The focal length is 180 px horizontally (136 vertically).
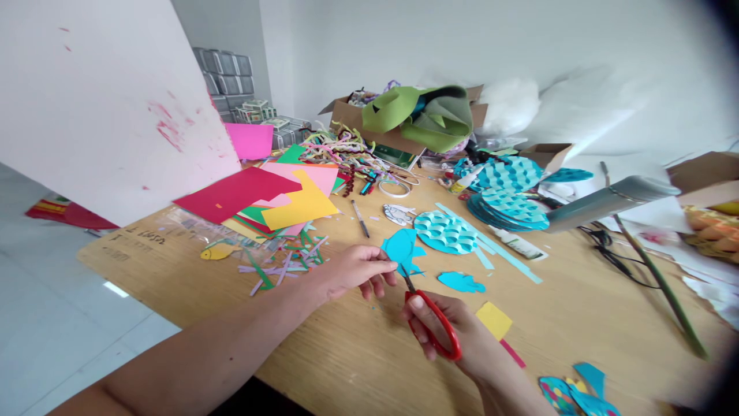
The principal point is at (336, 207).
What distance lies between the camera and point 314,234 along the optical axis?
35.7cm

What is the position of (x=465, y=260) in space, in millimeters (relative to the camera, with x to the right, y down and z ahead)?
(257, 141, 361)

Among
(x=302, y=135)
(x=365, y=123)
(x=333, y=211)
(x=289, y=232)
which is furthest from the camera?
(x=302, y=135)

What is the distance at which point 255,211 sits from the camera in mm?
369

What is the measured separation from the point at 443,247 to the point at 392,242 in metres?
0.174

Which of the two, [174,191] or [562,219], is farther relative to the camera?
[562,219]

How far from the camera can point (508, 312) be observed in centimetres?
29.6

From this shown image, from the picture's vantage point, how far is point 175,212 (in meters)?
0.333

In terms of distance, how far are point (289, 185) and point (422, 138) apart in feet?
1.084

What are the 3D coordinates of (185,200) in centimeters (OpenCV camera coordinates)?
(-31.3, -1.9, 37.2)

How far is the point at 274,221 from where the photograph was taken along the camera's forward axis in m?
0.353

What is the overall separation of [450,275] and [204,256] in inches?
16.96

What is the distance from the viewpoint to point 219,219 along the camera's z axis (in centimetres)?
35.0

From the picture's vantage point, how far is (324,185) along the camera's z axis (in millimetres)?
451

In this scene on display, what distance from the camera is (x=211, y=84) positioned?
1.812 feet

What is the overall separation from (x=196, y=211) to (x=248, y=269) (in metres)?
0.193

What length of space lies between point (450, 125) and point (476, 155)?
0.449 metres

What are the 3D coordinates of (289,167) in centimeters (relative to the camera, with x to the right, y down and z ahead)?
(-13.2, -14.3, 49.3)

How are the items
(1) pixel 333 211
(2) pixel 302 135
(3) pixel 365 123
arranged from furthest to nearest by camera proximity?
1. (2) pixel 302 135
2. (3) pixel 365 123
3. (1) pixel 333 211

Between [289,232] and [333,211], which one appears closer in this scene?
[289,232]

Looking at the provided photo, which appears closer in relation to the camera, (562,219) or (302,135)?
(562,219)

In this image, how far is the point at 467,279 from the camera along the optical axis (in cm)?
32.8

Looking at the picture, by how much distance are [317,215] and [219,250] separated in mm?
189
